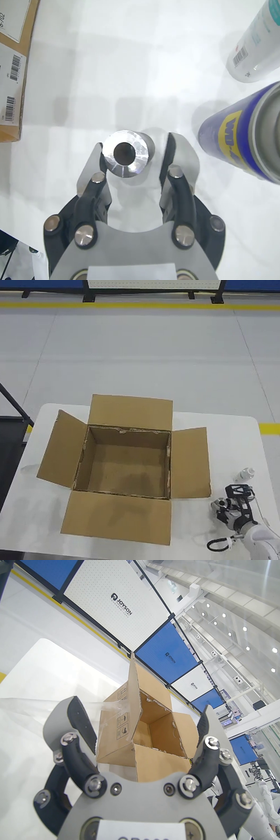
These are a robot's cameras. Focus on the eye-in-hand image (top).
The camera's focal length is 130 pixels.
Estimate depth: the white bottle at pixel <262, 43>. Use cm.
7.8 centimetres.
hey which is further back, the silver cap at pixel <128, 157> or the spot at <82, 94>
The spot at <82, 94>.
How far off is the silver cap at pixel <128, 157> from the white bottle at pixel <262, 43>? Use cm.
12.0 centimetres.
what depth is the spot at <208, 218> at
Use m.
0.068 metres.
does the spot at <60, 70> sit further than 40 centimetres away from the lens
Nope.
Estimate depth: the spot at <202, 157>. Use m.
0.141 metres.
